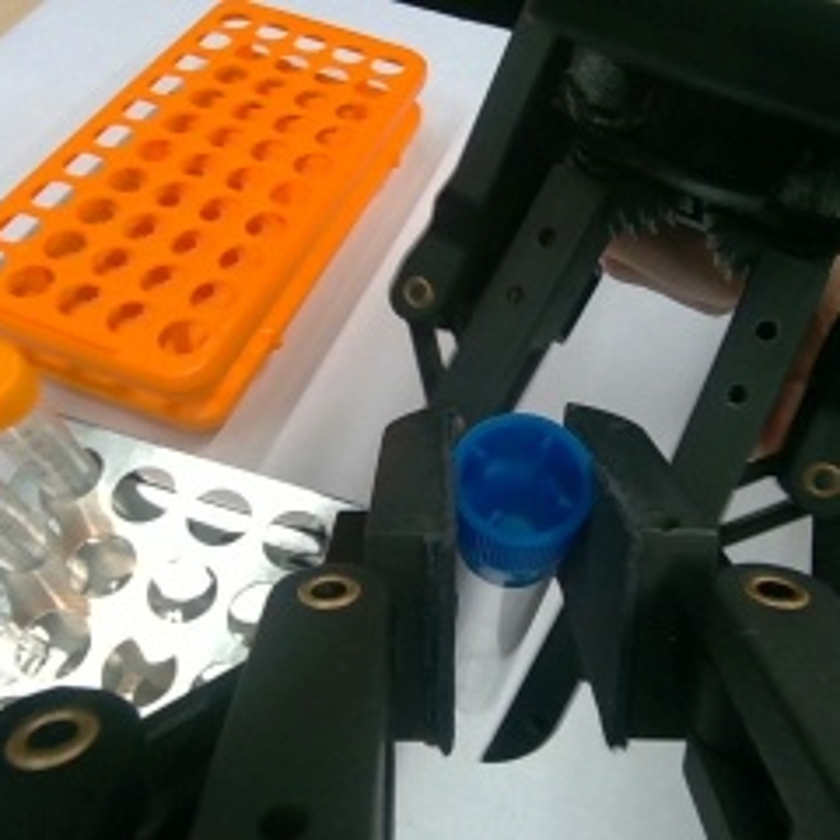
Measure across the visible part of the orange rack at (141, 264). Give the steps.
Actual span ≈ 12.6 cm
Opposite edges: (85, 126), (318, 276)
Span in the image = √((318 - 85)² + (276 - 126)²) = 277 px
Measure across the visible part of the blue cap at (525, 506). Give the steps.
Actual span ≈ 2.2 cm
Opposite edges: (525, 414), (525, 586)
Span in the image = 586 - 414 = 172 px
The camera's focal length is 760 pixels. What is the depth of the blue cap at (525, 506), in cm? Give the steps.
Distance from the camera = focal length · actual span / span in the image = 760 · 2.2 / 172 = 9.7 cm
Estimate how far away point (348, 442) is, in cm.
32.3
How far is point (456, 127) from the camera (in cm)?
44.6
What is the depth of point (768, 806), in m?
0.063
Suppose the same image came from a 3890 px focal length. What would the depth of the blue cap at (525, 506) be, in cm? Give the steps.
Distance from the camera = focal length · actual span / span in the image = 3890 · 2.2 / 172 = 49.8 cm
